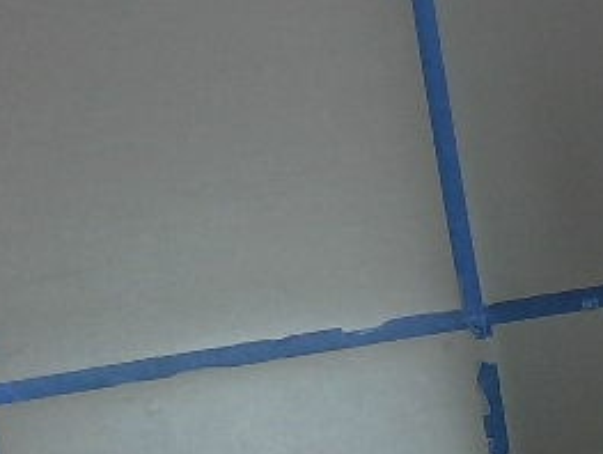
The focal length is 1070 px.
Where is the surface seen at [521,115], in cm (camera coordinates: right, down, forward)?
(10.0, -5.1, 48.5)

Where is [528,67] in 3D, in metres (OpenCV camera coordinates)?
(0.102, -0.072, 0.484)

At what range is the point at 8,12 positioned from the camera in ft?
1.68

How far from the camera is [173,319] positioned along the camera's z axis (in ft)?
1.68

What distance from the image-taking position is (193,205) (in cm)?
50.7

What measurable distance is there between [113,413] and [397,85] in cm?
20.3

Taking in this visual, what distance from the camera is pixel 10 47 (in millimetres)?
514

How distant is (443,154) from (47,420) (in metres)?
0.23

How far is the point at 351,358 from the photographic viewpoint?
0.50 meters

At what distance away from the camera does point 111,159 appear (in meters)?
0.51

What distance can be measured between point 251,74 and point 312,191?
0.06 meters

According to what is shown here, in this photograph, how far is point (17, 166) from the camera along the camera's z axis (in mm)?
516

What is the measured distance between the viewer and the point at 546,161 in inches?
19.09

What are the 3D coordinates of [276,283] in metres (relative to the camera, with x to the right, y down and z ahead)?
(-0.011, 0.026, 0.503)

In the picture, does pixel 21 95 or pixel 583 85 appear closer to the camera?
pixel 583 85

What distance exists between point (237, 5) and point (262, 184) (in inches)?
3.16

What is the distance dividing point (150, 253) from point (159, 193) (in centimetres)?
2.8

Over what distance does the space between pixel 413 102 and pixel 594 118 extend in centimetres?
8.3

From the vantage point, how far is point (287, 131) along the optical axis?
0.50m
